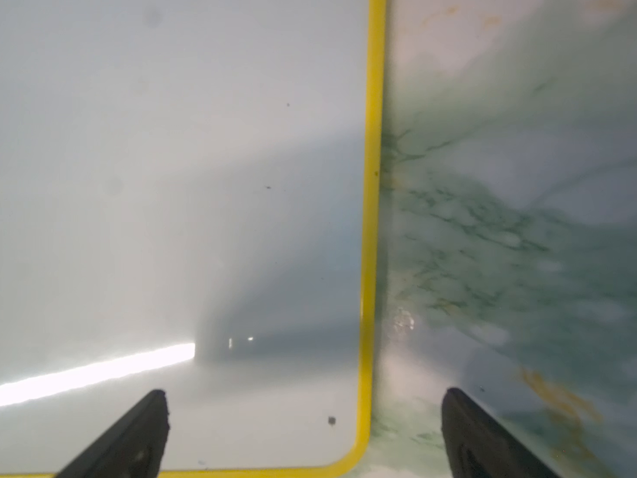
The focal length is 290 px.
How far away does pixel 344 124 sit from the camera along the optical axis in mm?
106

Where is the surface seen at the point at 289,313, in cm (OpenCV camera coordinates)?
(-1.3, 3.0, 12.4)

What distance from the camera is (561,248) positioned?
9.2cm

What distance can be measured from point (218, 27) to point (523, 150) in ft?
0.352

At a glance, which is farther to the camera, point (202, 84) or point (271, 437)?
point (271, 437)

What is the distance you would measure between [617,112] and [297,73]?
91 millimetres

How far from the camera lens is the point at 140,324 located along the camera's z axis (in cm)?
11.6

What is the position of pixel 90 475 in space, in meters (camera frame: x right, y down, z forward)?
(-0.054, 0.052, 0.064)

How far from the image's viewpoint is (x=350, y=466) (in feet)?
0.436

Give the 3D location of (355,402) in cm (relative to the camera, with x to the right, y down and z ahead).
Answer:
(1.6, 6.6, 12.7)

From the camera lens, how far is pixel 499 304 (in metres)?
0.100

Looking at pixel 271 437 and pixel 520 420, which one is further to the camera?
pixel 271 437

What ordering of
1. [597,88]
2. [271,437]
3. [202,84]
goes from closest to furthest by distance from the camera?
[597,88] → [202,84] → [271,437]

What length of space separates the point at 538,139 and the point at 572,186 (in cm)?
1.5

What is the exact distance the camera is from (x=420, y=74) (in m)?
0.099

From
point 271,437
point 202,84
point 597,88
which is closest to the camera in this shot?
point 597,88

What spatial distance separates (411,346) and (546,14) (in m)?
0.103

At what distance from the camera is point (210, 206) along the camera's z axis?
11.0 cm

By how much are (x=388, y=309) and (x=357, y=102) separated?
0.073m

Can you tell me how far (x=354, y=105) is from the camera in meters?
0.105

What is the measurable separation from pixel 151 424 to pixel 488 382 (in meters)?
0.112

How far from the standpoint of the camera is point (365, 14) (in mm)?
100
